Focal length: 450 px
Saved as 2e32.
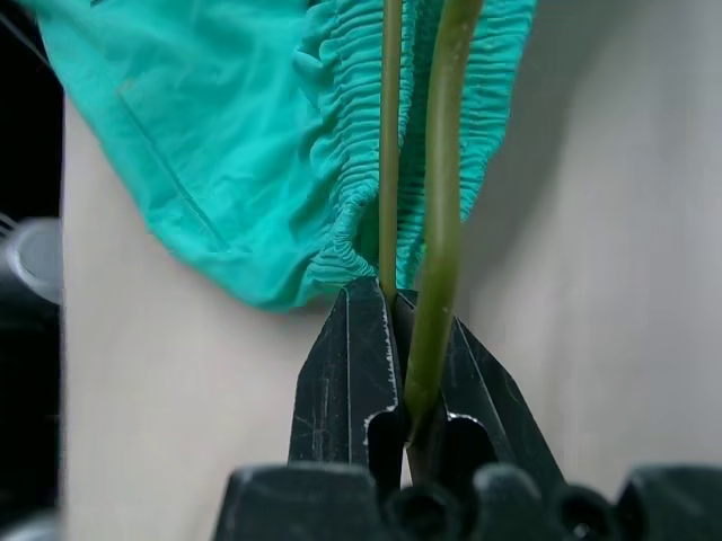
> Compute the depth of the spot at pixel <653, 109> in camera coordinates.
Around 152 millimetres.
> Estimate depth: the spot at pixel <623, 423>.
It's roughly 123 millimetres from the lens.
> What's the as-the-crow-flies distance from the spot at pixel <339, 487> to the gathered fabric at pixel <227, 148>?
Looks like 147 millimetres.
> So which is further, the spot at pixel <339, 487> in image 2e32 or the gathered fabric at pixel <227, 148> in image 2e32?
The more distant is the gathered fabric at pixel <227, 148> in image 2e32.
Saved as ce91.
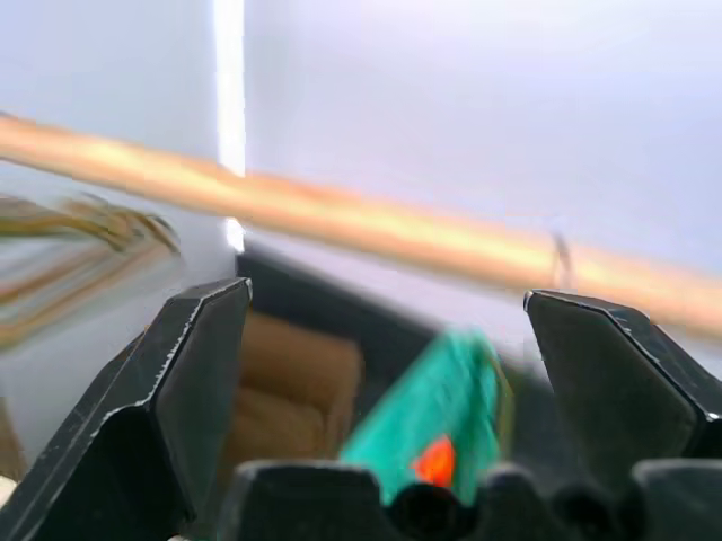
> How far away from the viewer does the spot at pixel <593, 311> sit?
Roughly 81 millimetres.
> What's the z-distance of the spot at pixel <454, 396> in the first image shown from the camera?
That's 62 millimetres.
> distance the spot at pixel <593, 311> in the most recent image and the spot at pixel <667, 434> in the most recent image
Roughly 23 millimetres.
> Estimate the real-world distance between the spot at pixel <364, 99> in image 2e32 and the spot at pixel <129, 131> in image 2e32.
About 119 millimetres.
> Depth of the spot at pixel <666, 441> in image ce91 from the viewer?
Maybe 64 millimetres.
